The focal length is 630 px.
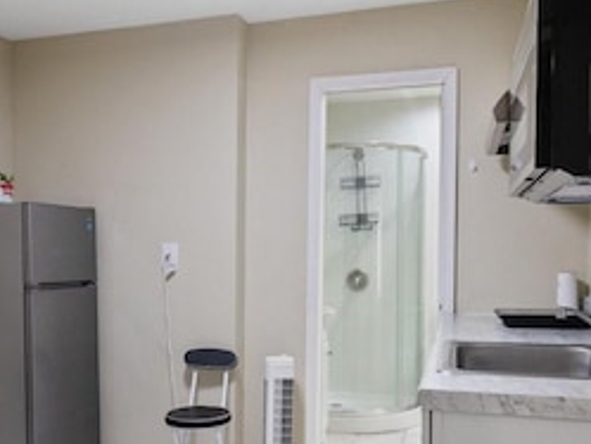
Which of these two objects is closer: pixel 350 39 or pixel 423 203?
pixel 350 39

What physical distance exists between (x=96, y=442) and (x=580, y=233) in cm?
281

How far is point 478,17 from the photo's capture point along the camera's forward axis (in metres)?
3.35

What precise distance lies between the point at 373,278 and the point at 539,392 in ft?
11.8

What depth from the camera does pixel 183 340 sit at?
136 inches

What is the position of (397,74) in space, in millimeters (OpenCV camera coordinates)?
(526, -760, 3423)

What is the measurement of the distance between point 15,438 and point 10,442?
0.12 ft

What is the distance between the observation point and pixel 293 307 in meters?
3.42

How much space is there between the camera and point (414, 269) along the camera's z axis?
4.97m

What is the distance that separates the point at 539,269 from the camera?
126 inches

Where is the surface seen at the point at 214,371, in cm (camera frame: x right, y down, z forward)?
(-46, 84, 342)

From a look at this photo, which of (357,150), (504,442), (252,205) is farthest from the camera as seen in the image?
(357,150)

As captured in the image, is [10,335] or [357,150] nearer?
[10,335]

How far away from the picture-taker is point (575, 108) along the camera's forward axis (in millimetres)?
1558

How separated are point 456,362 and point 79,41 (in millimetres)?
2896

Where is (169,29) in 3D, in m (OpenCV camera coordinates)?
(-0.72, -1.07, 3.61)

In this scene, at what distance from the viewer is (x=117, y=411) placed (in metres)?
3.52

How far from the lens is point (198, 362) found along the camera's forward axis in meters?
3.29

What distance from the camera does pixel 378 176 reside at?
4.98 meters

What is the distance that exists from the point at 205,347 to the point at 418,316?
2.13 m

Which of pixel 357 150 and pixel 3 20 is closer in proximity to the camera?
pixel 3 20

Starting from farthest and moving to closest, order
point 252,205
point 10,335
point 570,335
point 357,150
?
point 357,150 → point 252,205 → point 10,335 → point 570,335

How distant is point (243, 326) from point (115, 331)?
759 mm
